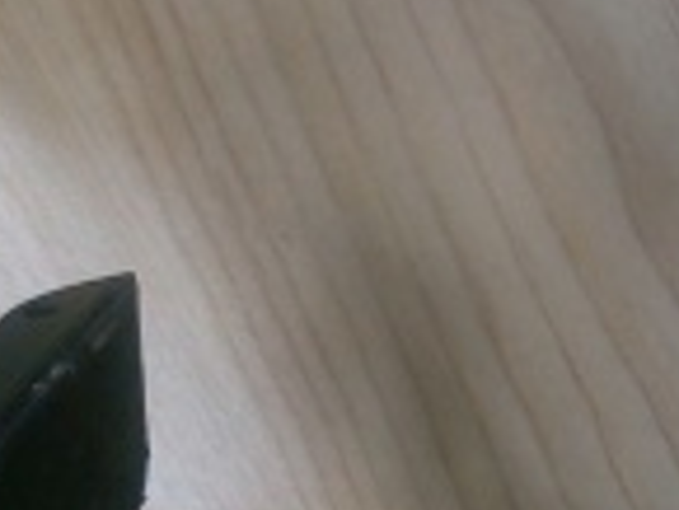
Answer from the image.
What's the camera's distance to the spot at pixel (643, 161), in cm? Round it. 16cm.
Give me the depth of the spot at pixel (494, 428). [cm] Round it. 16cm.
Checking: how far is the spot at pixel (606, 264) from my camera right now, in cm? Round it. 16cm.
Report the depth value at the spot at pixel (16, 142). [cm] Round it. 16cm.
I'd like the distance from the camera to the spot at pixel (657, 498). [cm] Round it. 16cm.
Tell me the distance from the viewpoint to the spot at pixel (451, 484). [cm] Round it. 16cm.
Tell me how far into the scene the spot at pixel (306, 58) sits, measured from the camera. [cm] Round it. 16cm.
